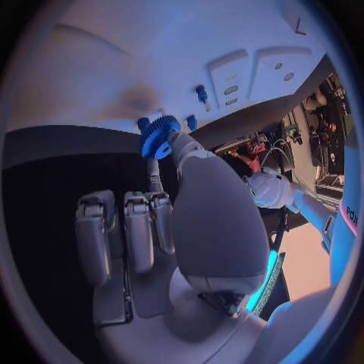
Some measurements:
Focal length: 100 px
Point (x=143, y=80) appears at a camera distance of 8.8 centimetres.
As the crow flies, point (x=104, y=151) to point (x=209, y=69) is 26.8 centimetres.
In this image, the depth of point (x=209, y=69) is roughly 8.9 centimetres.
